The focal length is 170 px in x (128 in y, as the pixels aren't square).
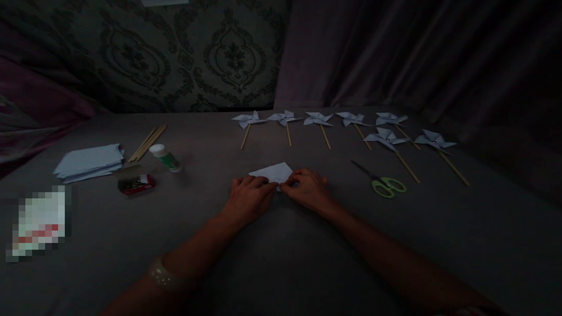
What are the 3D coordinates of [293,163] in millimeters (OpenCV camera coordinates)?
(29, 20, 427)

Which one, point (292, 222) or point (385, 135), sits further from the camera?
point (385, 135)

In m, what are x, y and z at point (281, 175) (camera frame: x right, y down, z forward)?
(-0.001, 0.053, 0.394)

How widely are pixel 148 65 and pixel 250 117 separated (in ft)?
1.496

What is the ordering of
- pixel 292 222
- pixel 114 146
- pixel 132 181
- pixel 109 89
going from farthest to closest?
pixel 109 89
pixel 114 146
pixel 132 181
pixel 292 222

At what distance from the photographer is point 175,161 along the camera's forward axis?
1.197 feet

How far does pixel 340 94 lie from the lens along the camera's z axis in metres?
0.672

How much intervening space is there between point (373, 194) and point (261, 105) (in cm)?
64.5

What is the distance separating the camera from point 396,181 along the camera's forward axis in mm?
410

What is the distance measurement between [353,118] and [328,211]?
0.478 meters

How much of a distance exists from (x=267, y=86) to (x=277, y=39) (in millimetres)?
199

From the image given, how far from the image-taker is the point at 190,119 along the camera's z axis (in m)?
0.565

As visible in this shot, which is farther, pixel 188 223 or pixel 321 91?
pixel 321 91

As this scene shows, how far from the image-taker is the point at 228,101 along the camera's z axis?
28.30 inches

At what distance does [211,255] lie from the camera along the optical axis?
0.244 metres

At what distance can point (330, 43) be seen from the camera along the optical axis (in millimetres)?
507

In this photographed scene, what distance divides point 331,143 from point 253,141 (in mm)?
231

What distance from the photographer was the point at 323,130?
1.813ft

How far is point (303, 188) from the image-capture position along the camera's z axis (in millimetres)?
314

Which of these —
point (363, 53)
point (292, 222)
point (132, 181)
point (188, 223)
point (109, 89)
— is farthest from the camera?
point (109, 89)

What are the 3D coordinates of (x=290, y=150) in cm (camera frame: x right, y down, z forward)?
(2.5, -2.9, 46.7)

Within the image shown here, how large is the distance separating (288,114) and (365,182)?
38.1 centimetres
